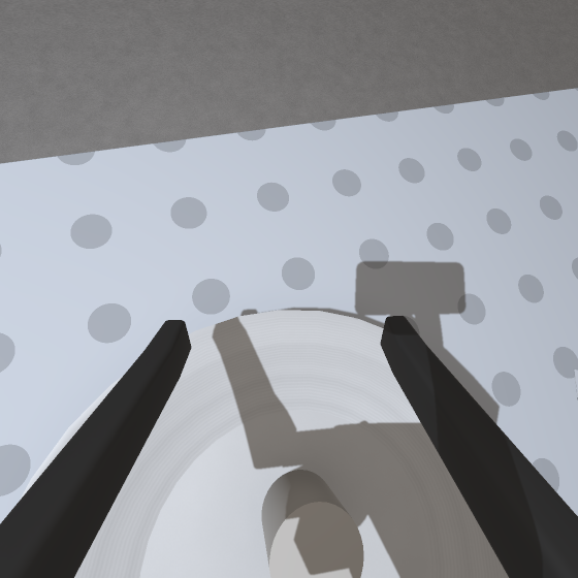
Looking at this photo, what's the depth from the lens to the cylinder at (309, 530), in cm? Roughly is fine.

Along the camera's viewing axis, the cylinder at (309, 530) is 12 centimetres out.

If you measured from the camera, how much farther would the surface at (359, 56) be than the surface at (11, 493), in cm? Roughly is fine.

The additional distance from the camera to the surface at (359, 56), beyond the surface at (11, 493), is 129 centimetres.

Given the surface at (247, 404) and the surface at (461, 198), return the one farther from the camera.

Of the pair the surface at (247, 404) and the surface at (461, 198), the one farther out is the surface at (461, 198).

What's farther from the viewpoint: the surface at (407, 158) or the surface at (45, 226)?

Between the surface at (407, 158) and the surface at (45, 226), the more distant from the lens is the surface at (407, 158).

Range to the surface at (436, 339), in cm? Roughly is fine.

The distance between the lens and the surface at (436, 339) is 20 centimetres.

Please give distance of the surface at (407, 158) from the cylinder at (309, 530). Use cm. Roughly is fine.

The real-world distance between the surface at (407, 158) and the cylinder at (309, 530) is approximately 25 centimetres.

